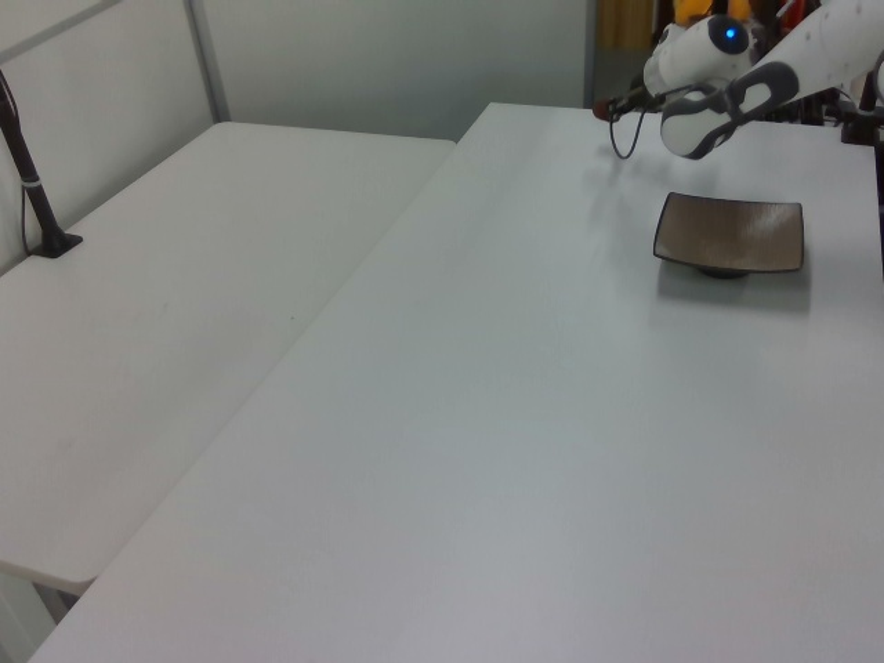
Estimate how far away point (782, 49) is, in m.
1.165
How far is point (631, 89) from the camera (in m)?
1.497
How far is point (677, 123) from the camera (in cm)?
132.1
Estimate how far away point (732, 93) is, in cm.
122.8
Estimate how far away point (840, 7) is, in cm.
109.0
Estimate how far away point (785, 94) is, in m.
1.174
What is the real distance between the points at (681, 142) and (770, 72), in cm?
19.0
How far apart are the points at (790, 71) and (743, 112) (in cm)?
9.1
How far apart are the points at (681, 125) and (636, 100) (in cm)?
20.6
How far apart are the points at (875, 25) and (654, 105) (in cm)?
47.2
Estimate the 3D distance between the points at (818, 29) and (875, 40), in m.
0.081
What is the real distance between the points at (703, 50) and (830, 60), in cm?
22.7
